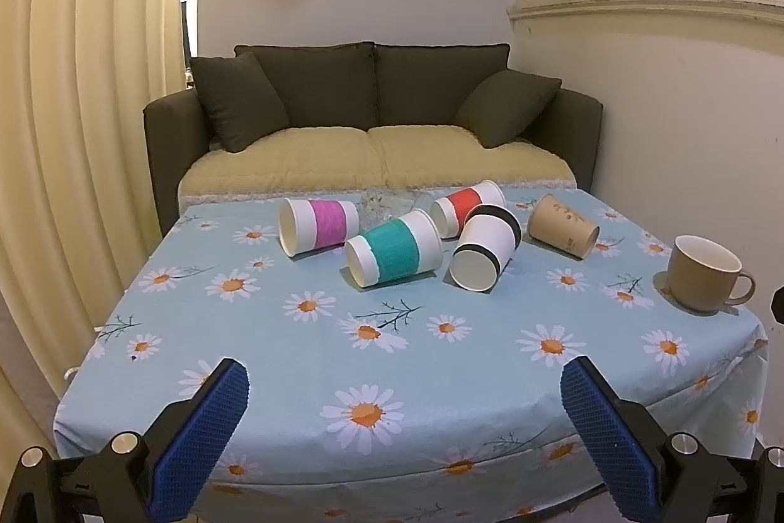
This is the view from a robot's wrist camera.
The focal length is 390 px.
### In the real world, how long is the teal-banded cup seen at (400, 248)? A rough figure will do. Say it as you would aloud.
Ten centimetres.

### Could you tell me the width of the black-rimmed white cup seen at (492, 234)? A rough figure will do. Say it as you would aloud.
Six centimetres.

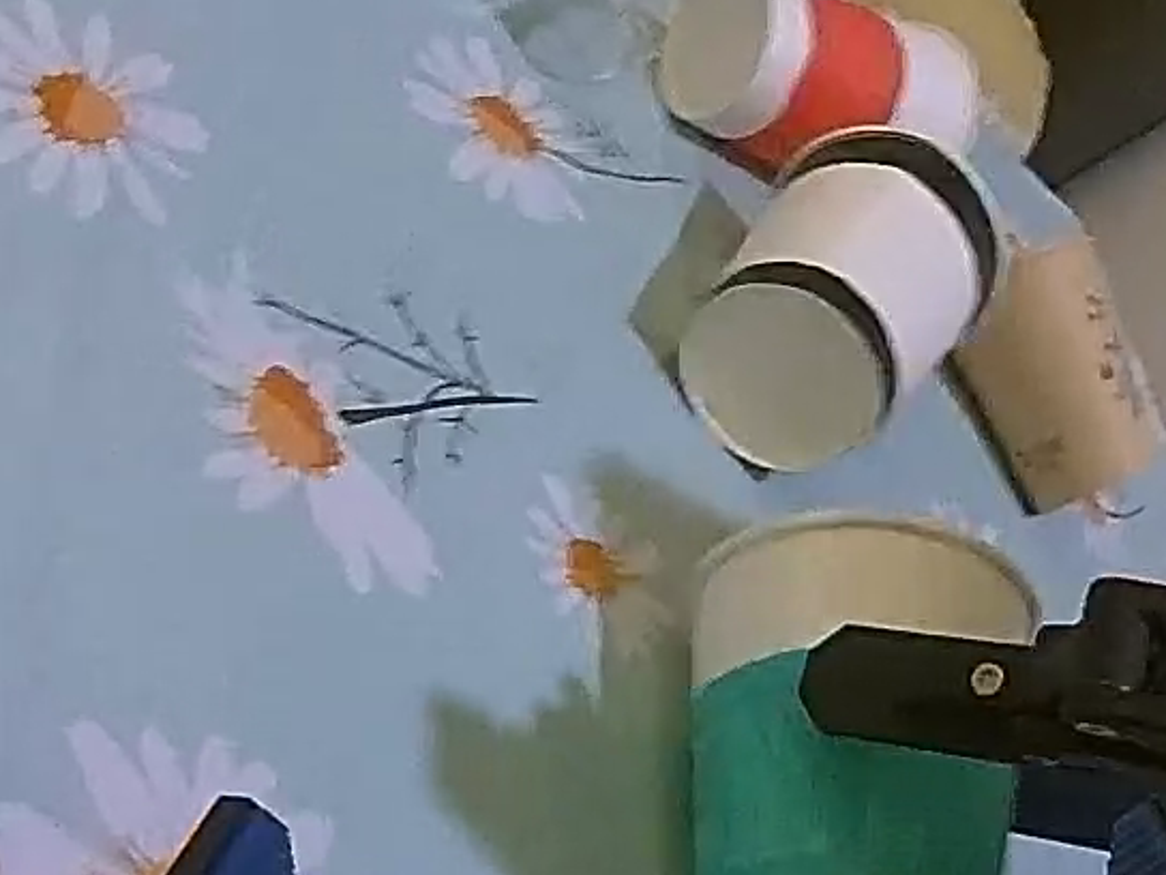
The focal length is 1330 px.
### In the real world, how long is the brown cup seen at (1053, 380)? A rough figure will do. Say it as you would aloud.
Nine centimetres.

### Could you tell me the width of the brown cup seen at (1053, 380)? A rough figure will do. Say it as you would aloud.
Six centimetres.

